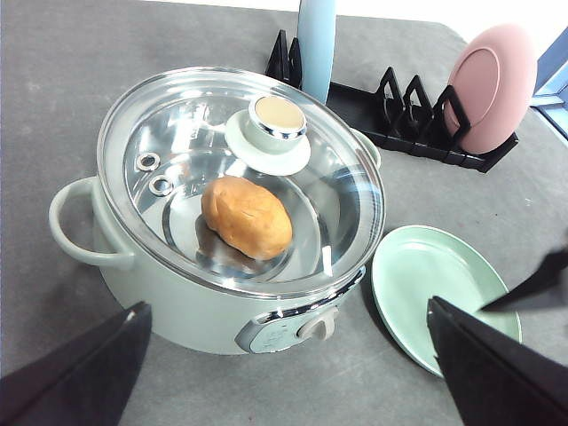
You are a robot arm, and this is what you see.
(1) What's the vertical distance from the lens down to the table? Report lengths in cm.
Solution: 38.3 centimetres
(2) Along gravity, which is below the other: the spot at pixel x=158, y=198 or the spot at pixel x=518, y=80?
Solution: the spot at pixel x=158, y=198
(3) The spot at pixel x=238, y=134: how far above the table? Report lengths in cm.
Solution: 17.2 centimetres
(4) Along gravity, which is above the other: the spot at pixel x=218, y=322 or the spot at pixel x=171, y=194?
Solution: the spot at pixel x=218, y=322
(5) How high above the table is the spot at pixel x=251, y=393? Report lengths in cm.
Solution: 0.0 centimetres
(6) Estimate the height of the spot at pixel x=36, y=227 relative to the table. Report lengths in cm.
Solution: 0.0 centimetres
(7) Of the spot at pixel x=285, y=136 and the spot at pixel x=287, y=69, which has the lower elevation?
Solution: the spot at pixel x=287, y=69
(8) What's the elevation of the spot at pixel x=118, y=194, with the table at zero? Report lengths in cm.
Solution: 13.7 centimetres
